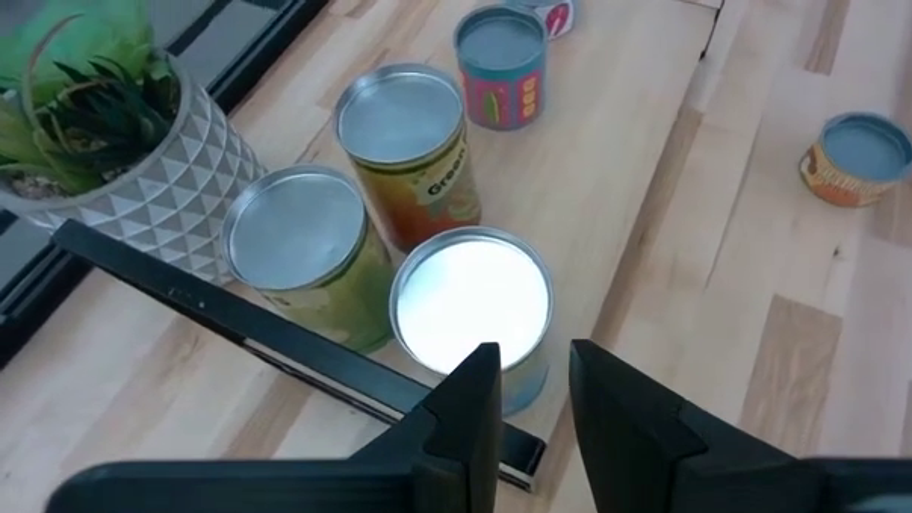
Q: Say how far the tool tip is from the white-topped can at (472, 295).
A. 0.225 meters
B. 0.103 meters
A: B. 0.103 meters
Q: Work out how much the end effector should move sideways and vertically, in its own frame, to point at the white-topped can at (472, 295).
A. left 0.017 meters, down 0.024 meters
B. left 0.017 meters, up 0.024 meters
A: A. left 0.017 meters, down 0.024 meters
